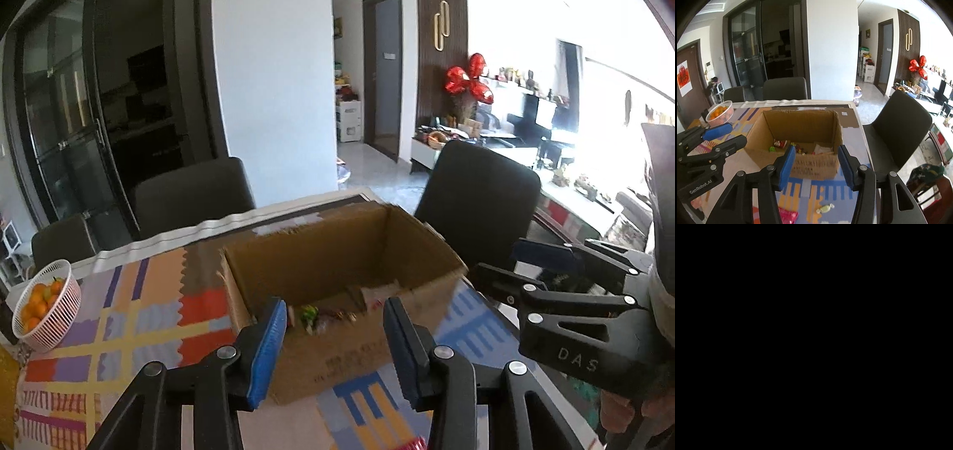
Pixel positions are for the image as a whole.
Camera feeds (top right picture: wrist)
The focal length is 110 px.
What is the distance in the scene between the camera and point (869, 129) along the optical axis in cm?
75.0

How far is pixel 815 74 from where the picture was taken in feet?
4.207

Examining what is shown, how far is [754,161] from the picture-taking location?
0.785 ft

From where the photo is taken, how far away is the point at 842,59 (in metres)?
1.121

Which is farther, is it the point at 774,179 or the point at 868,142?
the point at 868,142

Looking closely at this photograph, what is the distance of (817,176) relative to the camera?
0.259m

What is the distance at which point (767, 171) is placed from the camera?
0.239 ft

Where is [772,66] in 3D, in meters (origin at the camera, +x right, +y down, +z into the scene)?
(-1.458, -1.753, 3.047)

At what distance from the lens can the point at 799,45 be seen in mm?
1183

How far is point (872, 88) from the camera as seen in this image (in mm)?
2751

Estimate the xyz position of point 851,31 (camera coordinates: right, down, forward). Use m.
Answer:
(0.404, -1.010, 0.878)

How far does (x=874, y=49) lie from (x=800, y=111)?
3639 millimetres

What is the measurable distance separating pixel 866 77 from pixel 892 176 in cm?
363.3

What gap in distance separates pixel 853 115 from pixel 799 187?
425 mm

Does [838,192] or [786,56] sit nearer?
[838,192]

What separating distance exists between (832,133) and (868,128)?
53.9cm

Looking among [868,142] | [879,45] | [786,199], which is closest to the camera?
[786,199]

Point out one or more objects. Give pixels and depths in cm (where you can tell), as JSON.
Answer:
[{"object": "pink packet", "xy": [787, 216]}, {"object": "pale wrapped candy", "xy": [825, 208], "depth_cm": 20.3}, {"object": "open cardboard box", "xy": [815, 165], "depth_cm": 21.1}, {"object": "bright patchwork cloth", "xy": [808, 188], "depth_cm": 26.3}]
